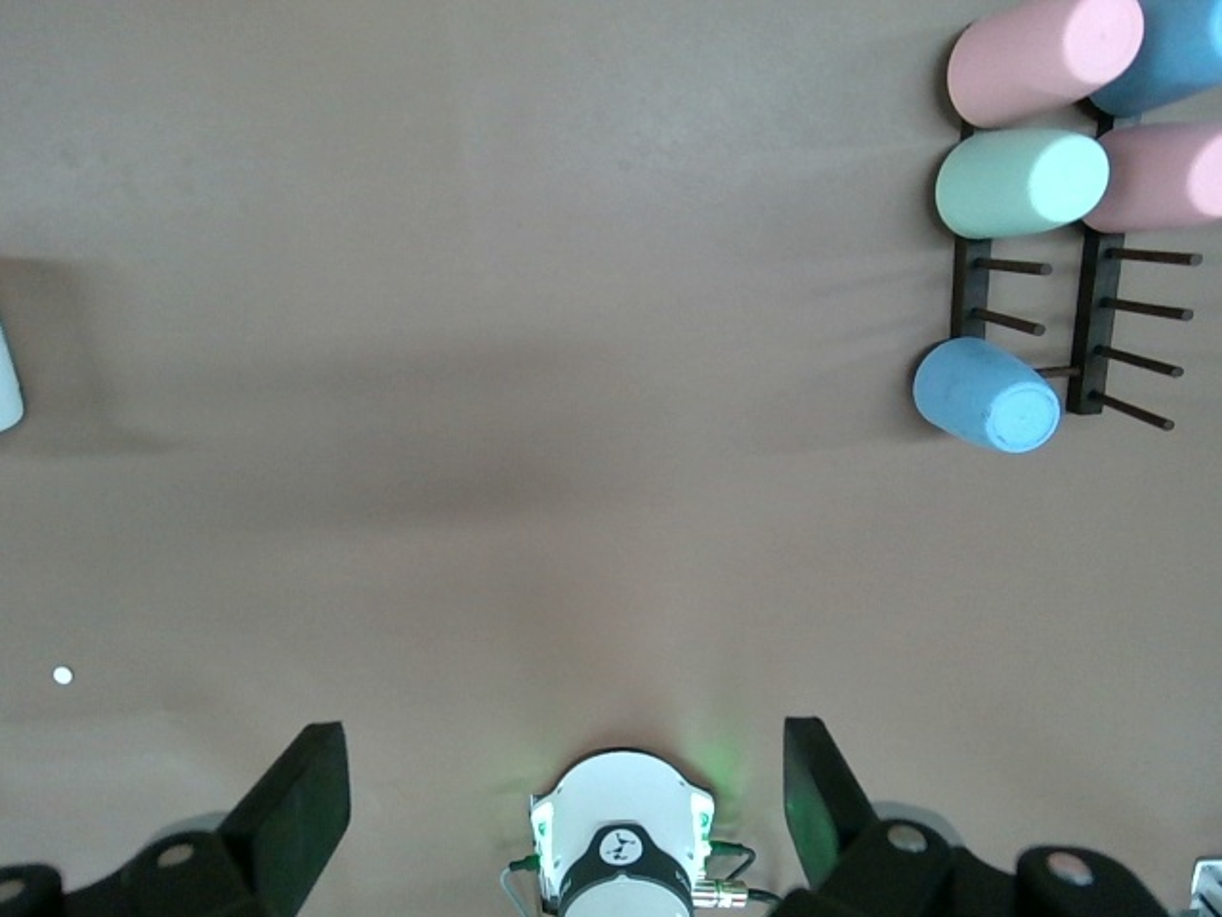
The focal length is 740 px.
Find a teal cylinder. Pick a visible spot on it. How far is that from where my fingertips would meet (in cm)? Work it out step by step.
Where the fingertips would meet: pixel (567, 730), depth ≈ 16.4 cm
Teal cylinder: pixel (1007, 182), depth ≈ 51.9 cm
Ahead = object depth - fingertip depth = 51.9 - 16.4 = 35.5 cm
Right of the fingertips ≈ 28.8 cm
Down from the fingertips ≈ -25.7 cm
Total distance = sqrt(ahead^2 + right^2 + down^2) = sqrt(35.5^2 + 28.8^2 + (-25.7)^2) = 52.4 cm
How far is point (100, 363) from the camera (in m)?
0.63
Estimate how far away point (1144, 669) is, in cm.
74.5
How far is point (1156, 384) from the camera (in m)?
0.66
